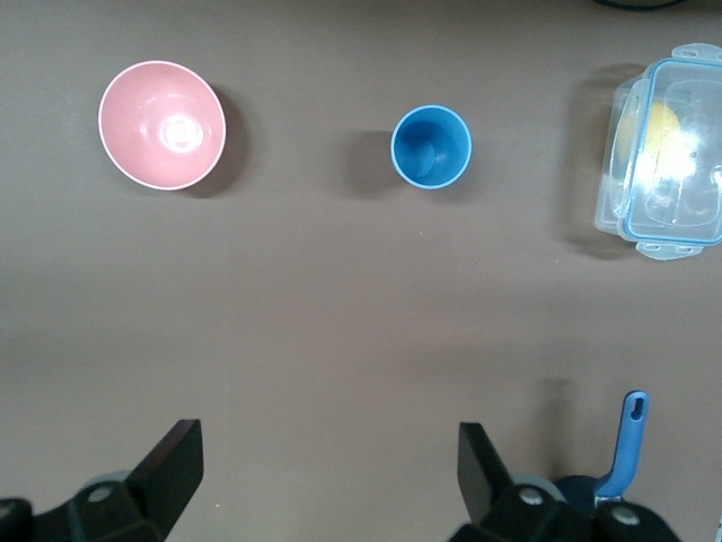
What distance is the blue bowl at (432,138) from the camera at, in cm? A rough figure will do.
~53 centimetres
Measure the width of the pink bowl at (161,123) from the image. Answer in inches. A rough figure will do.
~5 inches
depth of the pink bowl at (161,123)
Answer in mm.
~517 millimetres
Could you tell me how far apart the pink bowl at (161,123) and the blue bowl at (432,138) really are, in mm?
~324 millimetres
